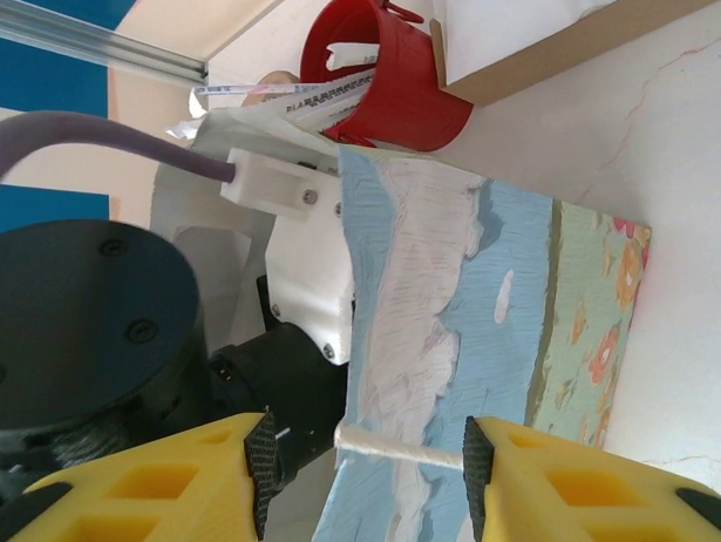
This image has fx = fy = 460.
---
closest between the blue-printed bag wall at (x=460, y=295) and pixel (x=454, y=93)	the blue-printed bag wall at (x=460, y=295)
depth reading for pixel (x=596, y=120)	314 mm
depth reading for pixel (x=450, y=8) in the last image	346 mm
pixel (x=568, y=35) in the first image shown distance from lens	286 mm
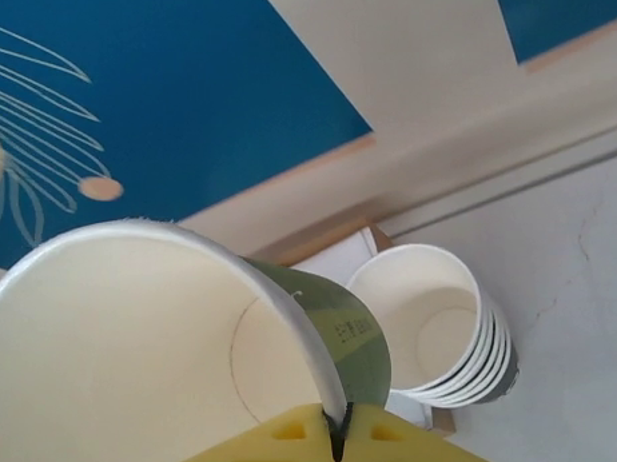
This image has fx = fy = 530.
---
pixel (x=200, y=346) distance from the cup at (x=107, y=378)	33 mm
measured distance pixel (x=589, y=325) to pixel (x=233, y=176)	331 mm
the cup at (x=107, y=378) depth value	141 mm
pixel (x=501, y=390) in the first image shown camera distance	177 mm
